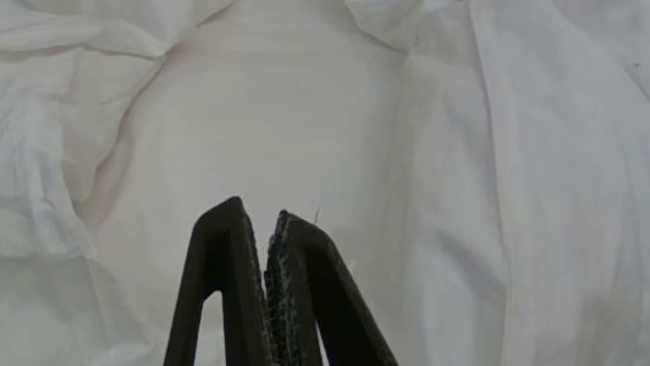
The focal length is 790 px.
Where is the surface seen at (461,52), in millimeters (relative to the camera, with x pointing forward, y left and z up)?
(400, -63, 61)

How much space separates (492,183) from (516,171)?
14mm

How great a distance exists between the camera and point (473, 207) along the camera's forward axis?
0.316 m

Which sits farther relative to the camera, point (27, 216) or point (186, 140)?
point (186, 140)

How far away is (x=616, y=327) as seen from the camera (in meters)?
0.336

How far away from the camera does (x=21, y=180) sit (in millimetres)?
312

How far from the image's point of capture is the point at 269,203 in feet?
1.310

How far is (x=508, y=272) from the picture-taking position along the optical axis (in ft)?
0.977

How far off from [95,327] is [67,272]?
2.6 cm

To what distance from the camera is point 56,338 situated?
0.305 meters

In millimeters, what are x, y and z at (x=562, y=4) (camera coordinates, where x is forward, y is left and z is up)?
(428, -116, 87)

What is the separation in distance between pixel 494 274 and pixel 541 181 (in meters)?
0.062

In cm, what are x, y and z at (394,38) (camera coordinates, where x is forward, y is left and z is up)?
(55.5, -4.3, 9.4)

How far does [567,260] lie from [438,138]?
0.236ft

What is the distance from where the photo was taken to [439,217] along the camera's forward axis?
0.315 meters

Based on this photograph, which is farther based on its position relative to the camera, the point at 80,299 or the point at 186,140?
the point at 186,140

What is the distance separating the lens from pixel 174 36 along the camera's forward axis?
534 mm

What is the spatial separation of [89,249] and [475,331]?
0.497 ft

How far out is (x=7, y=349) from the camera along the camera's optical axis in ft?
0.977

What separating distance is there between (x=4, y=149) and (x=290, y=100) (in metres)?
0.190
